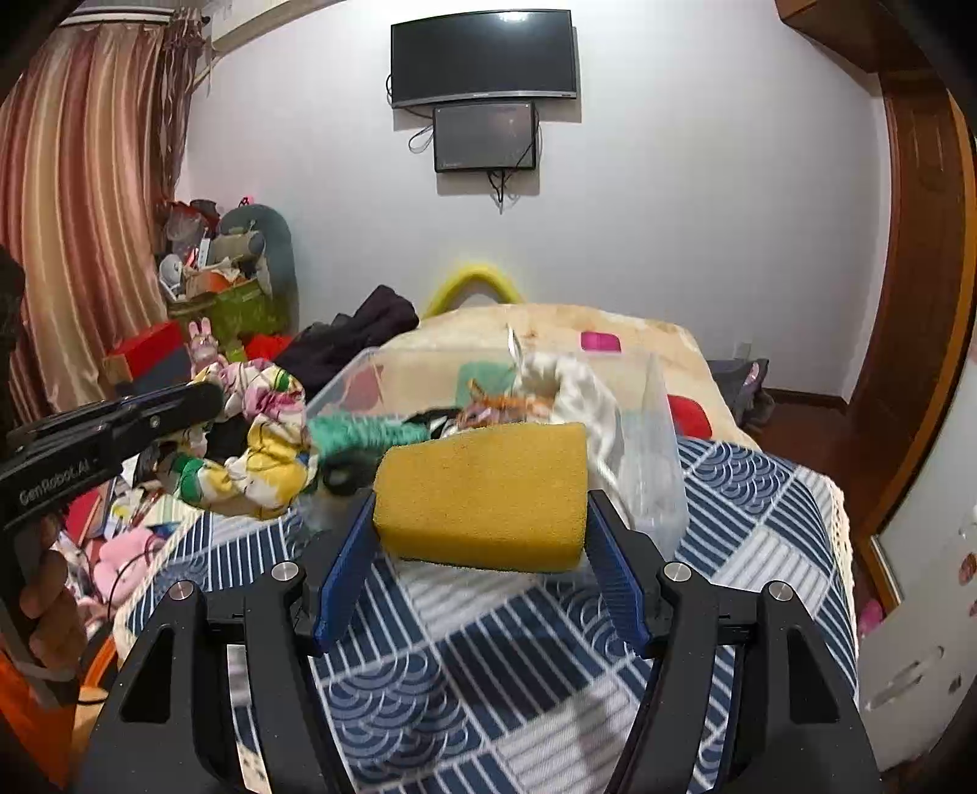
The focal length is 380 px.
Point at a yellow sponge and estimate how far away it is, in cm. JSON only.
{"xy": [483, 495], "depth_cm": 10.7}
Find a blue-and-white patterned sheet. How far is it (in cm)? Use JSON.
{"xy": [526, 660], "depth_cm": 17.0}
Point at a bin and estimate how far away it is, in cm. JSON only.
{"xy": [342, 379], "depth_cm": 30.6}
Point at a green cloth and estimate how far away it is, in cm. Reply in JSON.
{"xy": [367, 431], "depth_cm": 23.0}
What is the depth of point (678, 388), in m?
0.608
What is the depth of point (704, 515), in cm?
22.2
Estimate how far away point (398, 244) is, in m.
1.522
